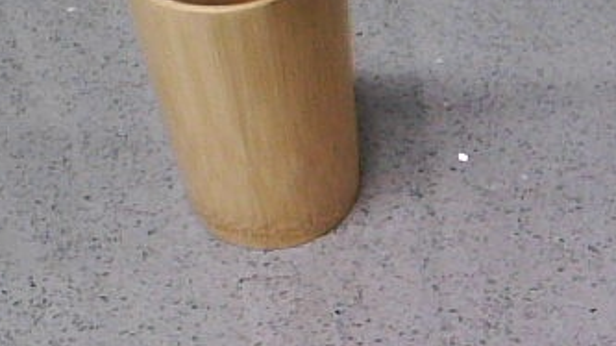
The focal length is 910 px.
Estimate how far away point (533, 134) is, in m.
0.454
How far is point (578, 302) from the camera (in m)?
0.389
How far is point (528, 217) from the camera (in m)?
0.419
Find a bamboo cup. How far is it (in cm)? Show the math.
Location: (248, 60)
Edges: (157, 92), (350, 33)
Size in pixels = sqrt((350 - 157)^2 + (92 - 33)^2) = 202 px
Real size ≈ 7.5 cm
Depth = focal length * real size / size in pixels = 910 * 7.5 / 202 = 33.8 cm
